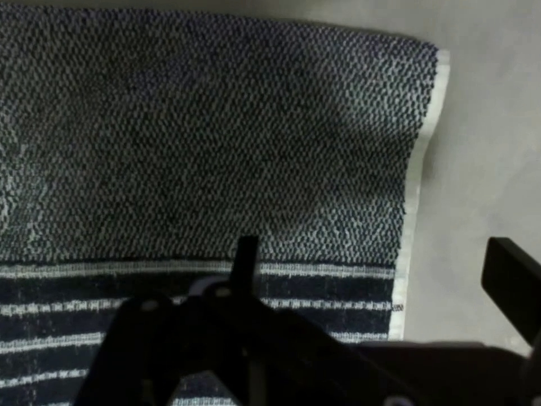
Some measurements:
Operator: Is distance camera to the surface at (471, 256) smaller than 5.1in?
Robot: nope
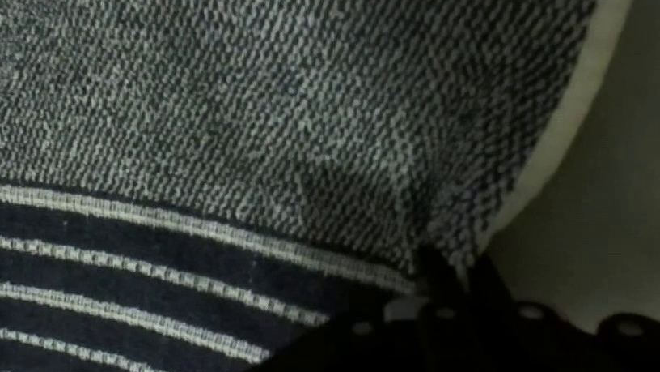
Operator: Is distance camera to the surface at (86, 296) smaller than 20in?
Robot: yep
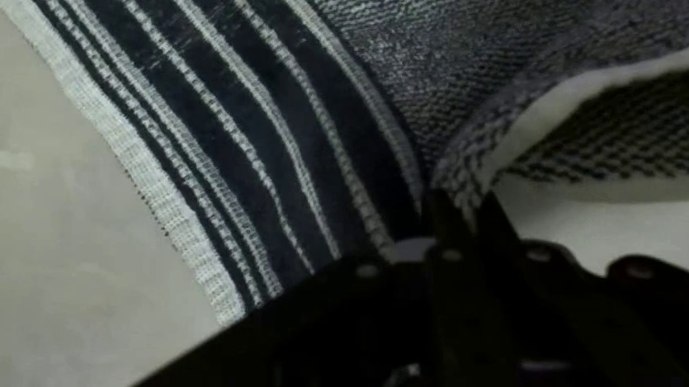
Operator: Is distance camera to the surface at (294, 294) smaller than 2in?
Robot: nope
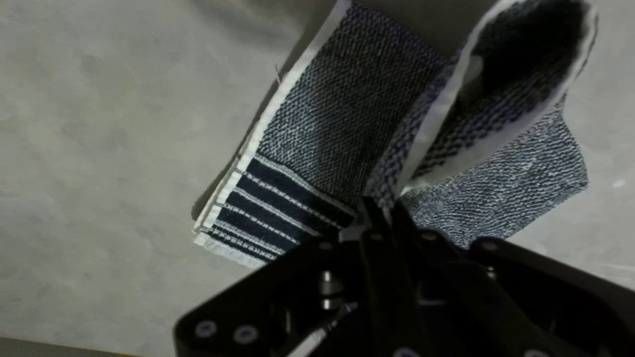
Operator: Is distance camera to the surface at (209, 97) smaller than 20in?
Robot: yep
